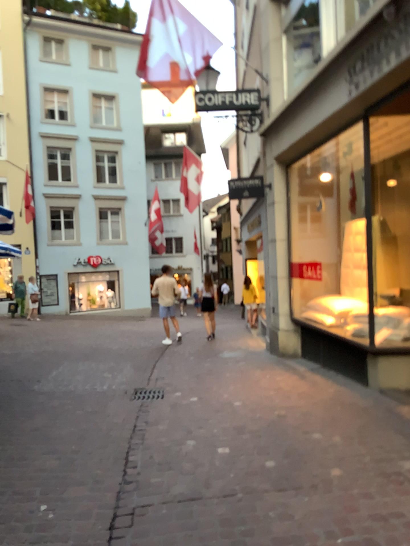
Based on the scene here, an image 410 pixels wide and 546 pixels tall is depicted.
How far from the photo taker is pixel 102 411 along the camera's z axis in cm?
434

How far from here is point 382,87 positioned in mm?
3879

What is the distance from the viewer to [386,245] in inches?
182

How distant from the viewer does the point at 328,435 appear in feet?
11.4

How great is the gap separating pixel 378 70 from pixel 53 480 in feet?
13.4

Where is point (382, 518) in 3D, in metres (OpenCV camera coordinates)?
(0.93, 1.31, 2.34)

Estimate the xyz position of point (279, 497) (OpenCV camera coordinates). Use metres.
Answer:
(0.44, 1.35, 2.63)

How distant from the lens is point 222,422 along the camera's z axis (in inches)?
154

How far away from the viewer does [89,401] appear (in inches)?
183

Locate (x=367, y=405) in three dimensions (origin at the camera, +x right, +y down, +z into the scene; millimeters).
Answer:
(1476, 1252, 4062)

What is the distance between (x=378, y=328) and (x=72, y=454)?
313 centimetres

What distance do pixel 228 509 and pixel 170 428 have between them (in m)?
1.39

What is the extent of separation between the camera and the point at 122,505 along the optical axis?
265 centimetres

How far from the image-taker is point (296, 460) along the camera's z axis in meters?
3.08

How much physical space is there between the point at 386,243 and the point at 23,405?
4.03m

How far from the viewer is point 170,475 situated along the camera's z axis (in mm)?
2988
